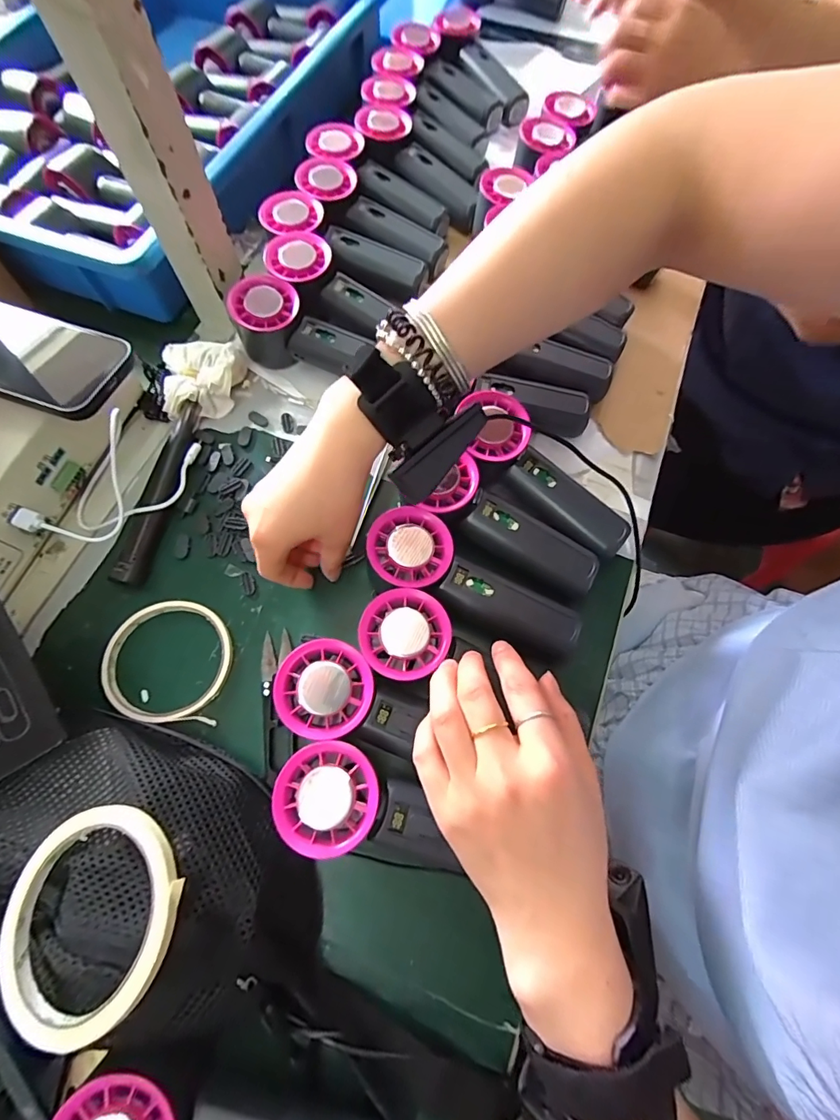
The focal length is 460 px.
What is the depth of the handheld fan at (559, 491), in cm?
35.2
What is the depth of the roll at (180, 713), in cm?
32.7
